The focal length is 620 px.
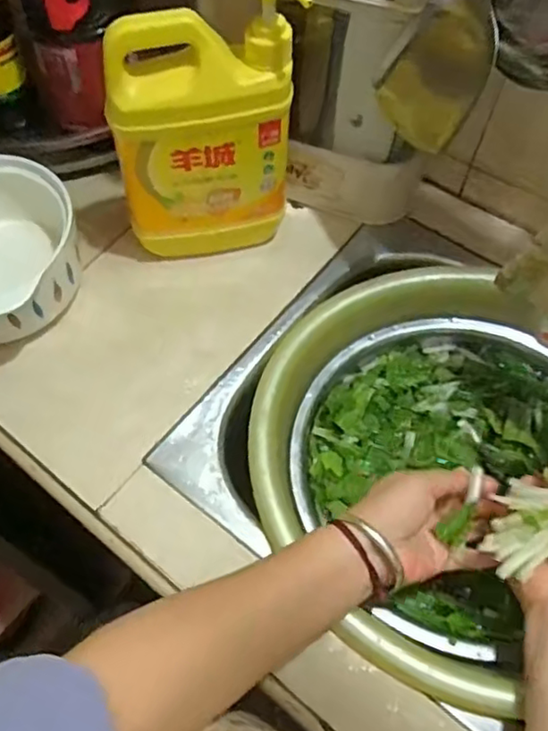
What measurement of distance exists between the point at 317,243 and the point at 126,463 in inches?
11.51

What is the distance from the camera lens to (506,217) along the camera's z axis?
2.079 feet

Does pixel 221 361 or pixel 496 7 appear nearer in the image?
pixel 496 7

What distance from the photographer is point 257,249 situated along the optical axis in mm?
623

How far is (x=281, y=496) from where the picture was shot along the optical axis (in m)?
0.503

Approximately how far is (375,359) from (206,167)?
9.72 inches

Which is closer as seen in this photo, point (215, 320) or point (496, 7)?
point (496, 7)

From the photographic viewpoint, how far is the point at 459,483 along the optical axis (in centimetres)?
47.6

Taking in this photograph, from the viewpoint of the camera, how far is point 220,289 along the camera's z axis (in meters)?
0.594

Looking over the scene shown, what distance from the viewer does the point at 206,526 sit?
0.487m

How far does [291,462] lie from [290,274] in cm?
18.7

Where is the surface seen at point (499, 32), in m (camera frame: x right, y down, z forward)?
(0.144, -0.215, 0.416)

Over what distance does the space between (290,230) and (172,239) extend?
12.9cm

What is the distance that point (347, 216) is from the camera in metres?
0.630

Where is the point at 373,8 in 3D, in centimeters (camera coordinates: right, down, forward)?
(7.4, -26.9, 47.6)

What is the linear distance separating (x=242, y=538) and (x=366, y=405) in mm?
180

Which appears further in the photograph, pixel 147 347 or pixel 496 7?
pixel 147 347

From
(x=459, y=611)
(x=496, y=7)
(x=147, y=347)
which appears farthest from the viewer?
(x=147, y=347)

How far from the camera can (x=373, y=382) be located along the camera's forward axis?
60.7 centimetres

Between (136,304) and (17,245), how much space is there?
15.7 centimetres

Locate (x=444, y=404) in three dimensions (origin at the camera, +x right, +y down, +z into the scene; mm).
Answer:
(159, 37, 599)

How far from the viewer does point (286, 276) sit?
23.94 inches

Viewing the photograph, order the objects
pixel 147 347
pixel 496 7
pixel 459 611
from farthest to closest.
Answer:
1. pixel 147 347
2. pixel 459 611
3. pixel 496 7
